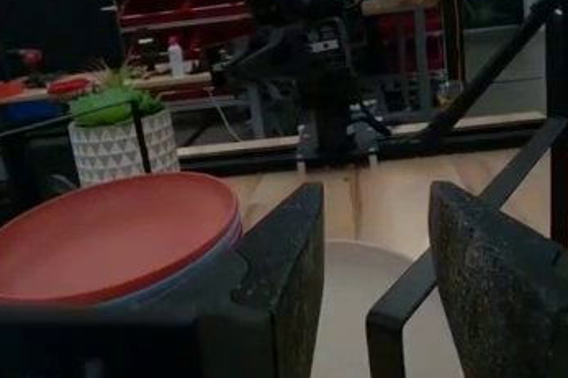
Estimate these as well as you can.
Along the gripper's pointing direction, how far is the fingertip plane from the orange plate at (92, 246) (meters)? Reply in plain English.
Along where the gripper points, the separation between its tips and the orange plate at (92, 246) is 0.277 m.
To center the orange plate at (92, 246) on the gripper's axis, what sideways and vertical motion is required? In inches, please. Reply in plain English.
The alignment correction needed for the orange plate at (92, 246) in the end effector's frame is 8.4 in left and 7.6 in down.
